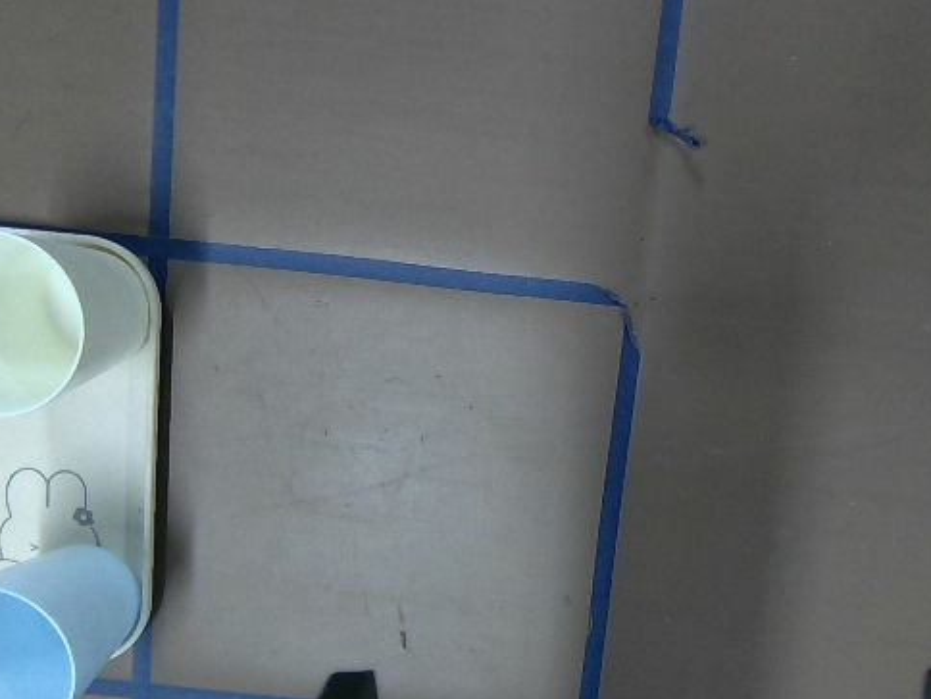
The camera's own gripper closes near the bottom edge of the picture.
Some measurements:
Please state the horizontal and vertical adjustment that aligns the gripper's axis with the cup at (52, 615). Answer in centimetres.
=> You'd move 25.4 cm to the left and 7.9 cm down.
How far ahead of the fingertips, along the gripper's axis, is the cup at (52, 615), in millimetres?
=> About 233 mm along the axis.
